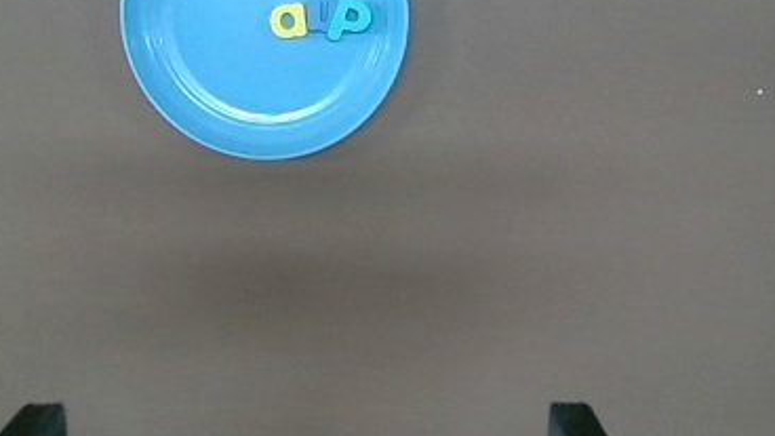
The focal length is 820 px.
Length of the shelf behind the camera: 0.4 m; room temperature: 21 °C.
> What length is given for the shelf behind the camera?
0.4 m
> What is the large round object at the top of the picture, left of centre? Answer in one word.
Plate
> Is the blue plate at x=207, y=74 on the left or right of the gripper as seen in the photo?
Going by the photo, left.
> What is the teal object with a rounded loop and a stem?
It is a toy letter p.
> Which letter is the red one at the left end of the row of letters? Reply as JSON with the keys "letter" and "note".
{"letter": "a", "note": "The letter at the left end is yellow, not red."}
